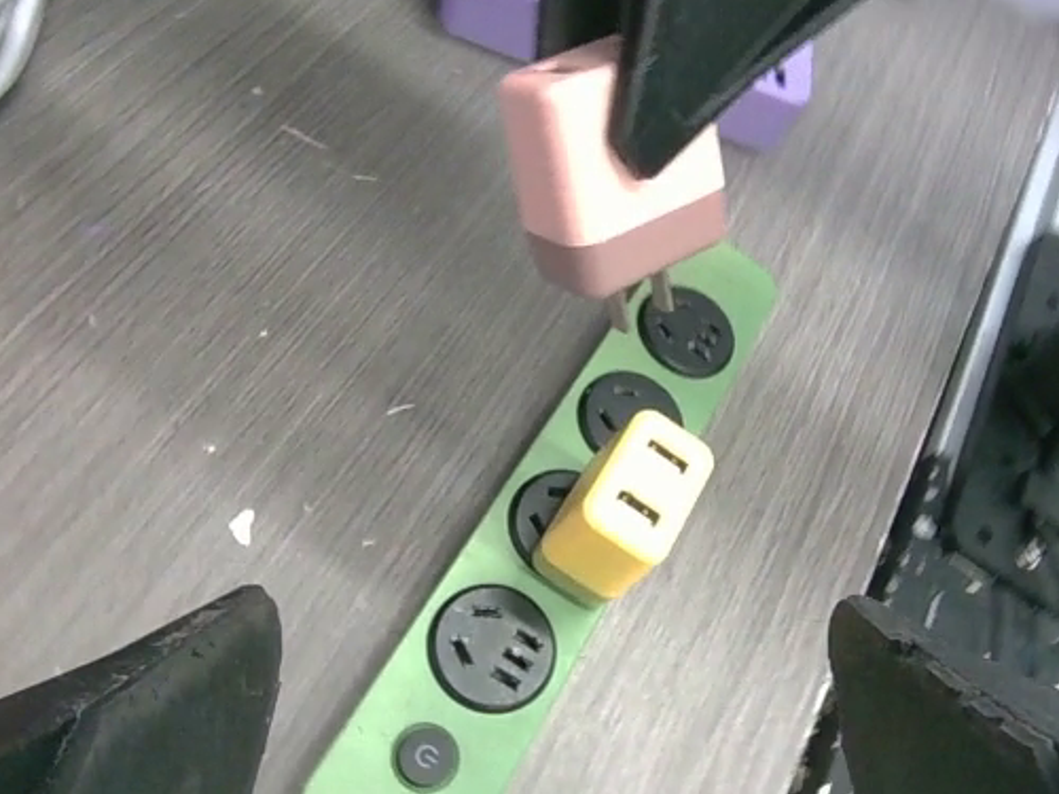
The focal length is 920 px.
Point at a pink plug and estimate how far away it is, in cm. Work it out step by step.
Location: (615, 223)
Endpoints: (522, 215), (719, 149)
Span in the image = √((719 - 522)² + (215 - 149)²) = 208 px
Actual span ≈ 4.3 cm
Depth = focal length × actual span / span in the image = 920 × 4.3 / 208 = 19.0 cm
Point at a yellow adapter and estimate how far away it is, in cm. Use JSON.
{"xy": [621, 519], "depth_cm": 22.9}
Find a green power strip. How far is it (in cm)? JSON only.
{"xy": [420, 761], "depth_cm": 23.6}
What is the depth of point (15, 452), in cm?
26.1
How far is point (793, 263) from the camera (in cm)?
39.1
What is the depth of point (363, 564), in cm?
28.2
